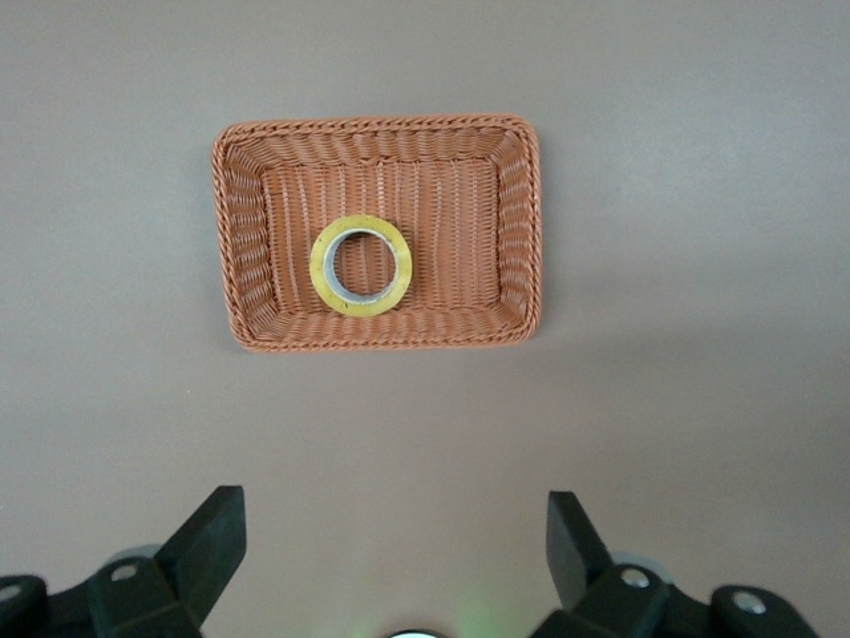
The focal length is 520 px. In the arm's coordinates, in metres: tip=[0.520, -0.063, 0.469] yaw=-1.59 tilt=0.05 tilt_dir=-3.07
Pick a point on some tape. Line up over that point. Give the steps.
Tape: pixel (352, 305)
Going straight down, the gripper lands at: (418, 327)
Error right in the image ≈ -0.073 m
Error up in the image ≈ 0.030 m
Image right, in the arm's axes = (cos(yaw), sin(yaw)) = (cos(-1.59), sin(-1.59)) = (-0.019, -1.000)
Image up, in the arm's axes = (-sin(yaw), cos(yaw)) = (1.000, -0.019)
Move = error right × image right + error up × image up = -0.073 × (-0.019, -1.000) + 0.030 × (1.000, -0.019) = (0.031, 0.072) m
New position = tip + move = (0.520, -0.063) + (0.031, 0.072) = (0.551, 0.009) m
Length of the move = √(0.031² + 0.072²) = 0.078 m
Lined up already (within 0.02 m)? 0.078 ≥ 0.02, so no
